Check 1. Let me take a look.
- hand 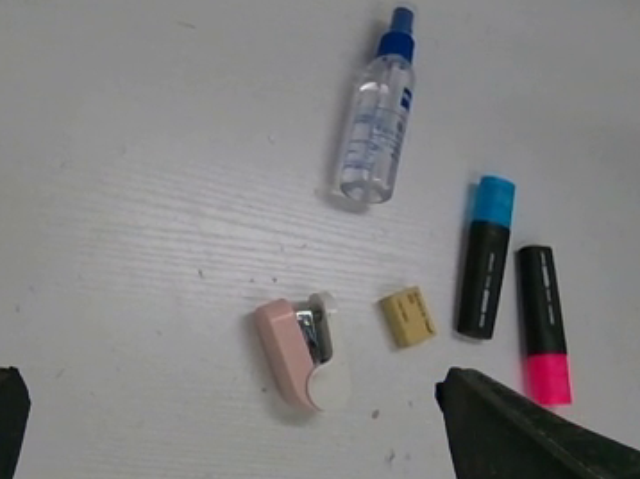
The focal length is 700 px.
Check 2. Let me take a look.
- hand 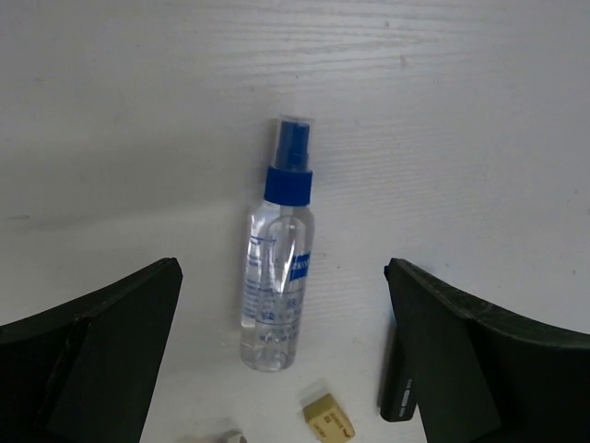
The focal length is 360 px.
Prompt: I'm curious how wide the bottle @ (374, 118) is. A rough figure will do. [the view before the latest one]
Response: 4 cm

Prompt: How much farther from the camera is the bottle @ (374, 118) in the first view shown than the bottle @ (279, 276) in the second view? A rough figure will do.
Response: 23 cm

